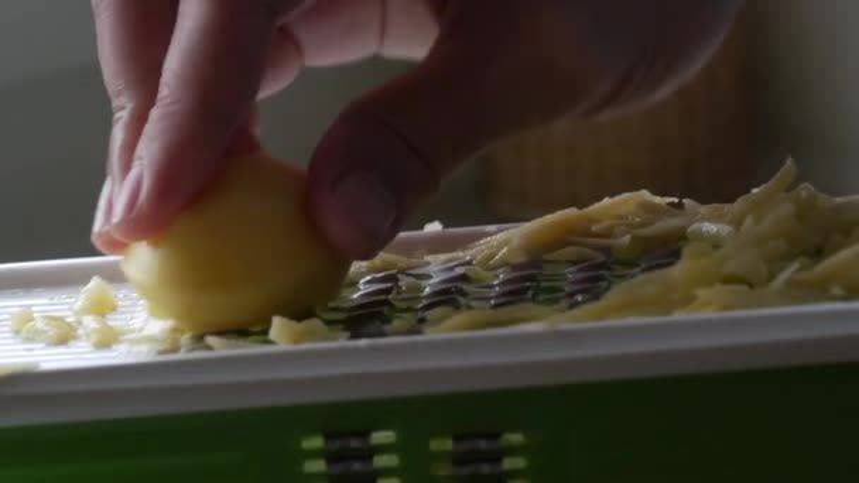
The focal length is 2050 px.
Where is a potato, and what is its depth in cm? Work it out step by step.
Position in the image: (238, 254)
Edges: (139, 291), (314, 226)
Apparent size = √((314 - 139)² + (291 - 226)²) = 187 px
Physical size ≈ 4.4 cm
Depth = focal length · physical size / apparent size = 2050 · 4.4 / 187 = 48.2 cm
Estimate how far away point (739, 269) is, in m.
0.462
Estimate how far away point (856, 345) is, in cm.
41.6
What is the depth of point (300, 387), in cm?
41.5
